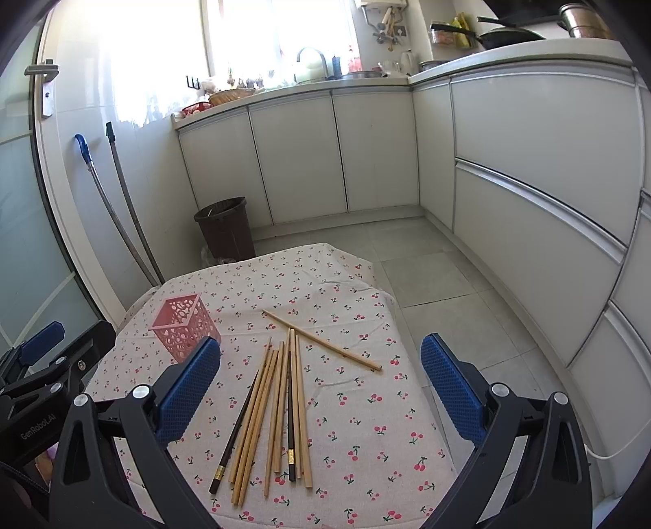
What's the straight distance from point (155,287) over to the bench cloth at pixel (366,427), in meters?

0.699 m

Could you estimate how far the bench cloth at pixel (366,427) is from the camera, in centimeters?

24.7 cm

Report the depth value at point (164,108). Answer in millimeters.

874 mm

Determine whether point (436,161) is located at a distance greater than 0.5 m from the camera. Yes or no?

yes

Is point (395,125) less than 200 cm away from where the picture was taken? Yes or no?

yes

